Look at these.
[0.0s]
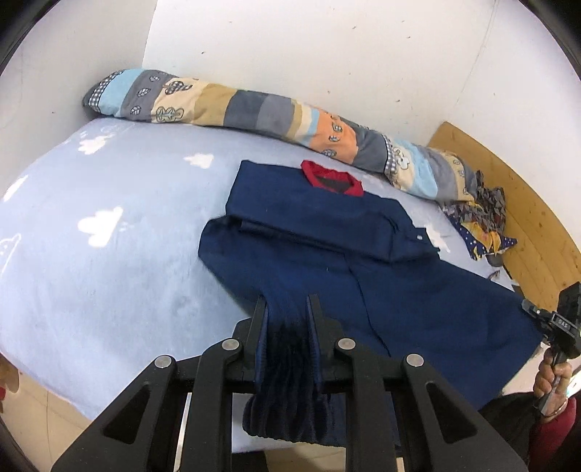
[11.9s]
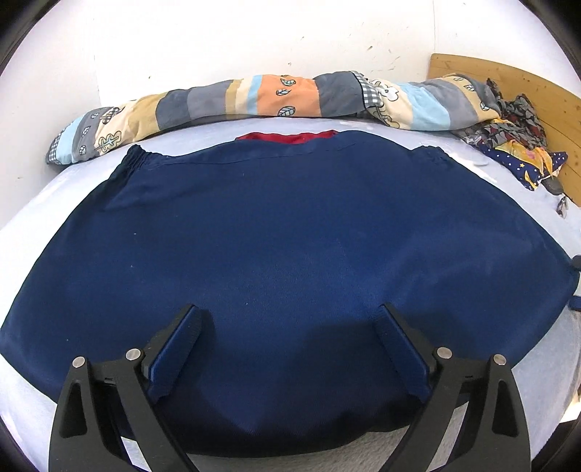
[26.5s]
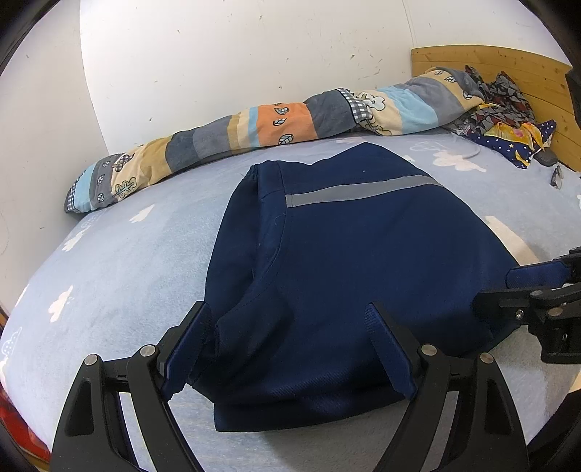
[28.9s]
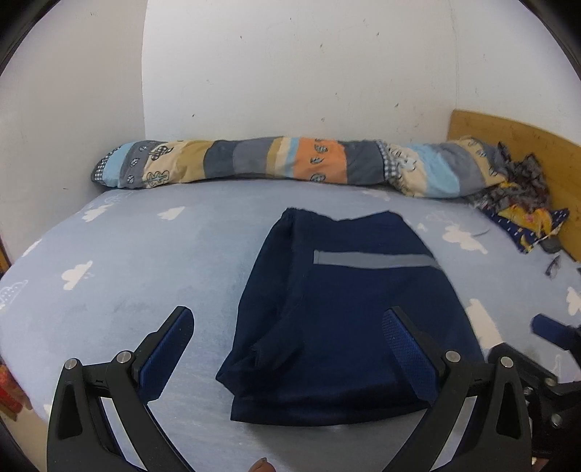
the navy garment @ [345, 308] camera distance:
0.224 m
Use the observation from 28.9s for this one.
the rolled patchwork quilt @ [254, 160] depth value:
0.688 m
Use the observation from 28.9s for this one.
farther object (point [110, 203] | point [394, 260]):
Point [110, 203]
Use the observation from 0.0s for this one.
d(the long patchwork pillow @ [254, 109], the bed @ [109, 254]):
0.624 m
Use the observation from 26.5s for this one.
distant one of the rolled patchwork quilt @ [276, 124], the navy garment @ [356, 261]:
The rolled patchwork quilt
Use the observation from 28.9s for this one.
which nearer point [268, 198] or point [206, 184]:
Point [268, 198]
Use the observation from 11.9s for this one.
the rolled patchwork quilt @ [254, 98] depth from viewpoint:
0.515 m
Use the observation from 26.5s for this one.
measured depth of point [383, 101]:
0.562 m
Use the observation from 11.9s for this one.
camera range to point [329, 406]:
0.081 m
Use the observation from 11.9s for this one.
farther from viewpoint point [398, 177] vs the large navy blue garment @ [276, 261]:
Point [398, 177]
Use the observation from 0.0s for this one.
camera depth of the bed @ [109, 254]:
0.266 m
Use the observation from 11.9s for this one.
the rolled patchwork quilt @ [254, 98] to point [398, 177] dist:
0.501 m
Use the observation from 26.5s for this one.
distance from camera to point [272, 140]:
0.626 m
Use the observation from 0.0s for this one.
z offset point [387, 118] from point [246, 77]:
0.214 m
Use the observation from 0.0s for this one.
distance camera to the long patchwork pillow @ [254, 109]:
0.647 m
